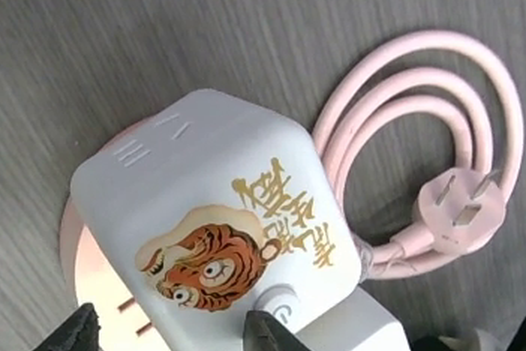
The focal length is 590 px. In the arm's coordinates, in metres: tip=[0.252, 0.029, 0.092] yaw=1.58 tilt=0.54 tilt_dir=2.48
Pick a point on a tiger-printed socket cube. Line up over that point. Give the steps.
Tiger-printed socket cube: pixel (209, 209)
Going straight down, the gripper lands at: (173, 322)
Gap right in the picture ≈ 0.008 m
Gap up in the picture ≈ 0.031 m
Picture right, in the arm's axes = (cos(yaw), sin(yaw)) = (cos(1.58), sin(1.58)) = (-0.009, 1.000)
Picture up, in the arm's axes = (-sin(yaw), cos(yaw)) = (-1.000, -0.009)
Move = gap right * picture right + gap up * picture up = 0.008 * (-0.009, 1.000) + 0.031 * (-1.000, -0.009) = (-0.031, 0.008) m
New position = tip + move = (0.252, 0.029) + (-0.031, 0.008) = (0.221, 0.037) m
Length of the move = sqrt((-0.031)^2 + 0.008^2) = 0.032 m
Lined up before moving (within 0.02 m)? 0.032 >= 0.02, so no
